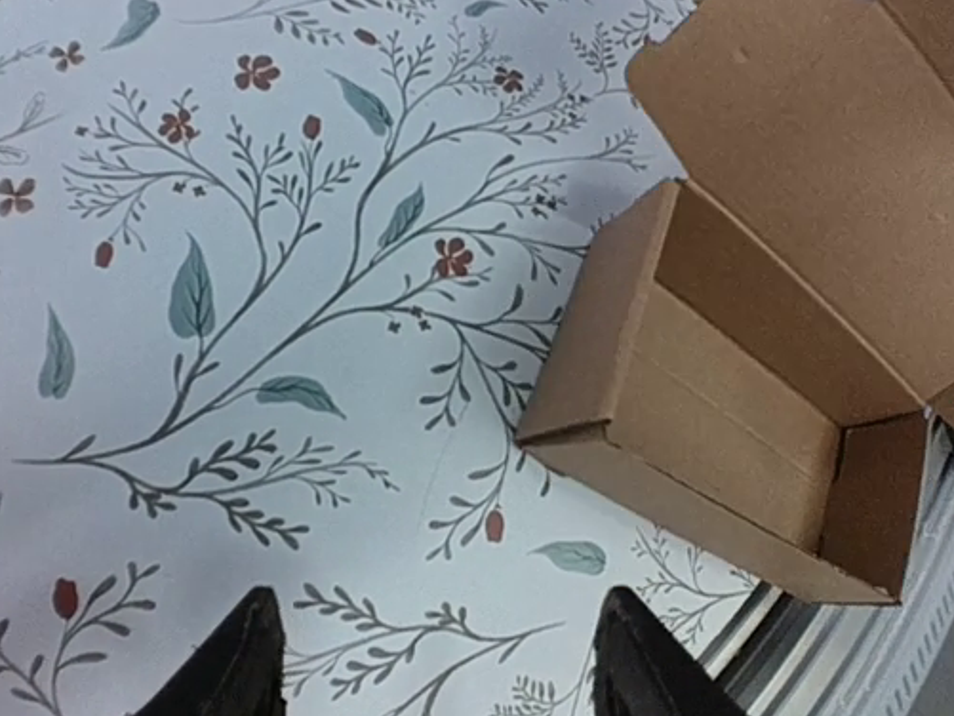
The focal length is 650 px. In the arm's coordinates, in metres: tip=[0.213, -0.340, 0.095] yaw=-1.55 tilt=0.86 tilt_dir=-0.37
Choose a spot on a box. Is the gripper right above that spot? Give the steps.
Box: at (732, 414)
Where the gripper would land: (310, 569)
Error right in the image: about 0.175 m
Error up in the image: about 0.053 m
Image right, in the arm's axes = (cos(yaw), sin(yaw)) = (cos(-1.55), sin(-1.55)) = (0.021, -1.000)
Image up, in the arm's axes = (-sin(yaw), cos(yaw)) = (1.000, 0.021)
Move = error right * image right + error up * image up = 0.175 * (0.021, -1.000) + 0.053 * (1.000, 0.021) = (0.057, -0.174) m
New position = tip + move = (0.213, -0.340) + (0.057, -0.174) = (0.270, -0.514) m
Distance to move = sqrt(0.057^2 + (-0.174)^2) = 0.183 m
Lined up (within 0.02 m)? 0.183 >= 0.02, so no
